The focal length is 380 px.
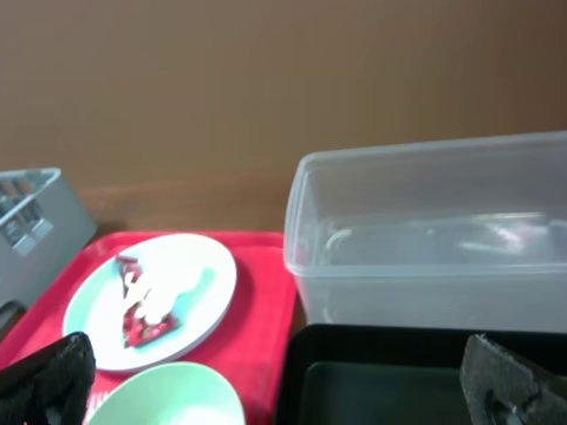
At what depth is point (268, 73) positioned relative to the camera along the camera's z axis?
0.542 meters

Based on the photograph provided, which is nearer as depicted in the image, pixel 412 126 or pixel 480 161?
pixel 480 161

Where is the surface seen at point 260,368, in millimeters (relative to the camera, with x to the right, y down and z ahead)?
(-20, 137, 334)

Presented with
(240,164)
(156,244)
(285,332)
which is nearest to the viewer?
(285,332)

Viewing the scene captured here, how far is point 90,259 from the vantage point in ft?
1.620

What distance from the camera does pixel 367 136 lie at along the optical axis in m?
0.584

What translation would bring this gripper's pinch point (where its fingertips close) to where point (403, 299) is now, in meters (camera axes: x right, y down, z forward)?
(0.094, 0.032, 0.201)

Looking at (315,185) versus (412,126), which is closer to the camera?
(315,185)

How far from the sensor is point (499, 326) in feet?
0.996

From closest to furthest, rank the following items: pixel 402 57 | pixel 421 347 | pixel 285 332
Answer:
pixel 421 347, pixel 285 332, pixel 402 57

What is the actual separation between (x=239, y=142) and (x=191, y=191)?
10.9cm

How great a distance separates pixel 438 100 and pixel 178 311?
44.4cm

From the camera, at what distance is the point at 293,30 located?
506 mm

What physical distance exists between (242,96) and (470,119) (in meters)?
0.333

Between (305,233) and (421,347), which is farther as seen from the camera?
(305,233)

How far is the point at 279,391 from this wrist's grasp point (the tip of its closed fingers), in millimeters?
205

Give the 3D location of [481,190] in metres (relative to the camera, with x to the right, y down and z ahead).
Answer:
(0.216, -0.024, 0.420)

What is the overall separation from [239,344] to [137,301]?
4.83 inches

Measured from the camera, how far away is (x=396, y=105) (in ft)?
1.813

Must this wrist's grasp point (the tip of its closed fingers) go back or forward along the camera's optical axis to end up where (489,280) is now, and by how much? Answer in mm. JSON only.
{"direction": "forward", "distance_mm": 170}

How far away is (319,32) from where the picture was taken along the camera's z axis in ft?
1.656

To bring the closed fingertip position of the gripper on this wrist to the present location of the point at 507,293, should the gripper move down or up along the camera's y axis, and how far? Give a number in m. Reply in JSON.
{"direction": "down", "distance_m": 0.023}

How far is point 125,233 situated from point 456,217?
421mm

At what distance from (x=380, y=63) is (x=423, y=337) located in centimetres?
37.4

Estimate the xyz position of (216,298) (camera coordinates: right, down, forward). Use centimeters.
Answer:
(-7.0, 9.0, 40.0)

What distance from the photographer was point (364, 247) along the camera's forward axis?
434mm

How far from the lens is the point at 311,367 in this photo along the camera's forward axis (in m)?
0.324
